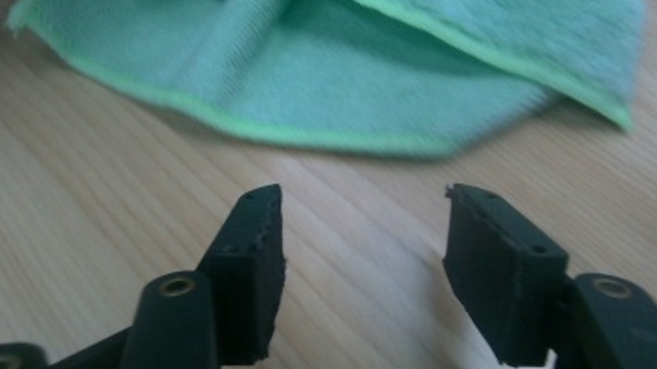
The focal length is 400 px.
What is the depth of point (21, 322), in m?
0.127
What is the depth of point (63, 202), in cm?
14.5
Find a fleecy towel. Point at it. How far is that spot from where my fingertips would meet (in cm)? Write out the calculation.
Where the fingertips would meet: at (363, 215), depth ≈ 11.2 cm
Fleecy towel: at (382, 63), depth ≈ 15.3 cm
Ahead = object depth - fingertip depth = 15.3 - 11.2 = 4.1 cm
Right of the fingertips ≈ 1.1 cm
Down from the fingertips ≈ -5.6 cm
Straight-line distance = √(ahead² + right² + down²) = √(4.1² + 1.1² + (-5.6)²) = 7.0 cm
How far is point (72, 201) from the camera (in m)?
0.145
